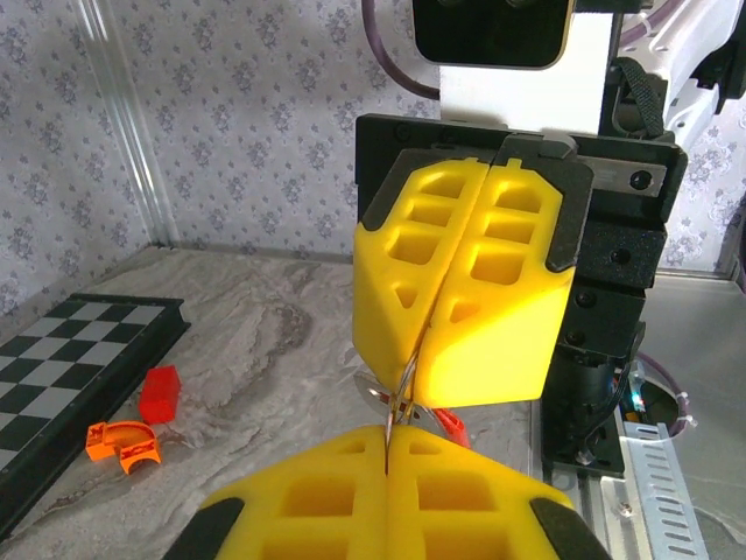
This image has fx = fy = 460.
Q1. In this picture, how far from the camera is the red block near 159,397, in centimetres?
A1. 48.2

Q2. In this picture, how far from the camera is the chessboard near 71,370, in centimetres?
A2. 50.6

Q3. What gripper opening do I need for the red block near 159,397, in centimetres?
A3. 3.7

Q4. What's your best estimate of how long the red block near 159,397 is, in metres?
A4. 0.065

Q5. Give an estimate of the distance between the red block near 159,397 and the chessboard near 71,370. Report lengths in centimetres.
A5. 11.6

